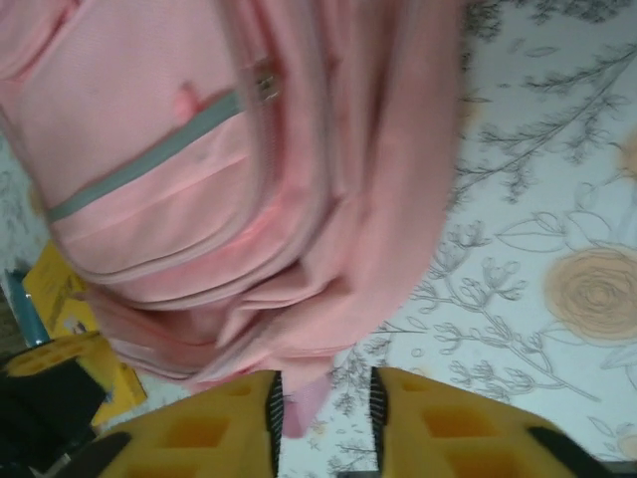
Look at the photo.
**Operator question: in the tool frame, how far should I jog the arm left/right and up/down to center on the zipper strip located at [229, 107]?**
3.9 centimeters to the left, then 5.3 centimeters up

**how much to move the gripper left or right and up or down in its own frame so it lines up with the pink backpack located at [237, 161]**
3.8 centimeters to the left, then 3.0 centimeters up

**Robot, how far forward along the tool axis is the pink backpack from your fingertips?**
about 10.1 centimeters

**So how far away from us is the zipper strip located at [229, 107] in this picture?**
about 16.4 centimeters

